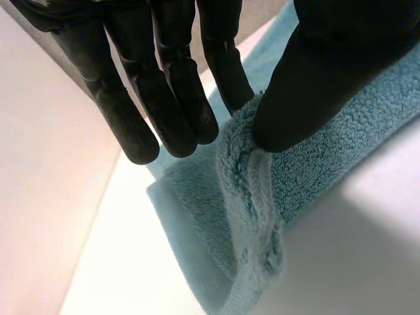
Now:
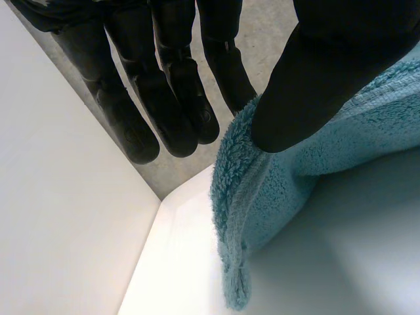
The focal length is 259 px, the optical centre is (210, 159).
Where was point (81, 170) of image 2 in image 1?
[41, 104]
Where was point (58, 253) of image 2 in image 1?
[34, 171]
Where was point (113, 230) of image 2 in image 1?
[82, 156]
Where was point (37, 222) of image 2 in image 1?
[8, 145]
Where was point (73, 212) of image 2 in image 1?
[41, 139]
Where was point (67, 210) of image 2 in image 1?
[35, 137]
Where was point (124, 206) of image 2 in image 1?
[90, 137]
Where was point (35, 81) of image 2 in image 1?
out of view
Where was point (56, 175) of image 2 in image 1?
[18, 106]
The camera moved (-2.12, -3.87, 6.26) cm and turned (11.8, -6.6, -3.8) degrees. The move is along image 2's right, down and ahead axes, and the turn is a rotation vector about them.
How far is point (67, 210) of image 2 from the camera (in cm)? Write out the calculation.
Same point in image 1: (35, 137)
Lens distortion: small
With the camera's turn undone = (35, 137) rotated by (-11.8, 6.6, 3.8) degrees = (76, 180)
Shift in y = 180 - 210 = -30 px
Pixels from centre = 180 - 159 = 21 px
Depth = (focal length * move down - pixels from centre * move ahead) / shift = (259 * (-3.87) - 21 * 6.26) / (-30) = (-1002.33 - 131.46) / (-30) = -1133.79 / (-30) = 37.8 cm
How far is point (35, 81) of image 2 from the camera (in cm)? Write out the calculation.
Same point in image 1: out of view, so can't triangulate
Depth by eye ~ 48.1 cm
